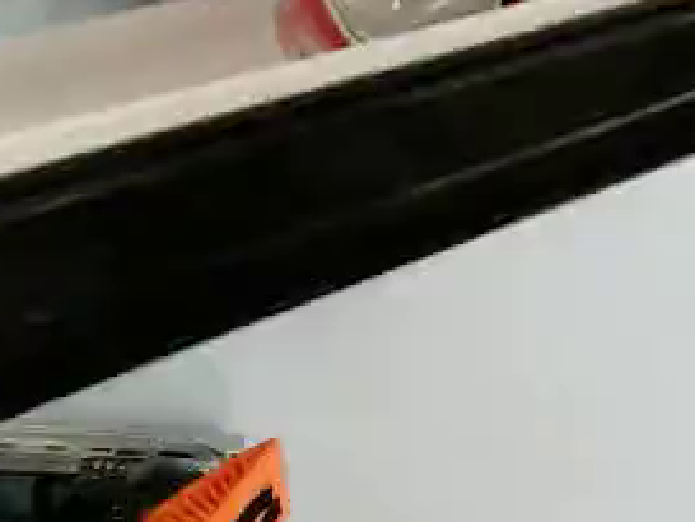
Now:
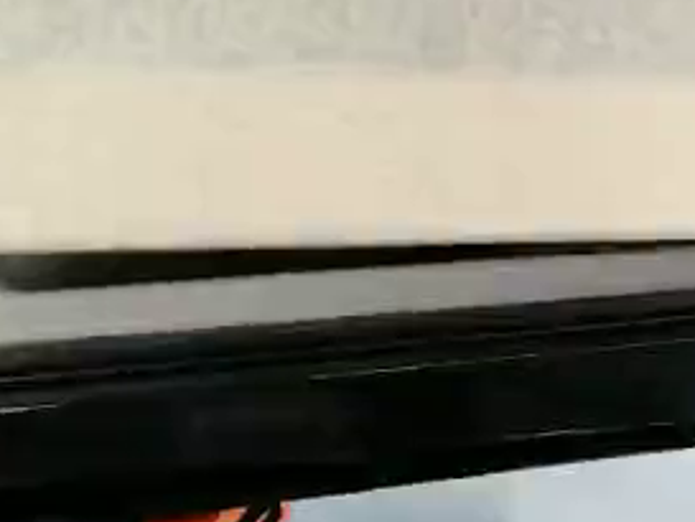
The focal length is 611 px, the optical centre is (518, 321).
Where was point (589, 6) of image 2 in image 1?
out of view
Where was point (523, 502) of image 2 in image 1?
[249, 392]
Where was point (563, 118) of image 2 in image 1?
out of view
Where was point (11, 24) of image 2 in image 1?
out of view
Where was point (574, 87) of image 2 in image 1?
out of view
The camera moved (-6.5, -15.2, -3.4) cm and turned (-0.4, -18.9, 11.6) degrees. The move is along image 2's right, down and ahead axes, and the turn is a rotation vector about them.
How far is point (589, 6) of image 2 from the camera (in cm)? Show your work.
Match in image 1: out of view, so can't triangulate
Depth ≈ 10.6 cm
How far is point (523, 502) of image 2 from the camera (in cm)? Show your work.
Match in image 1: (249, 392)
Lens distortion: small
Corrected for the turn = (249, 392) rotated by (0.4, 18.9, -11.6) degrees = (482, 411)
Shift in y = 411 - 502 = -91 px
Pixels from centre = 411 - 321 = 90 px
Depth = (focal length × move down - pixels from centre × move ahead) / shift = (611 × (-15.2) - 90 × (-3.4)) / (-91) = (-9287.2 - (-306)) / (-91) = -8981.2 / (-91) = 98.7 cm
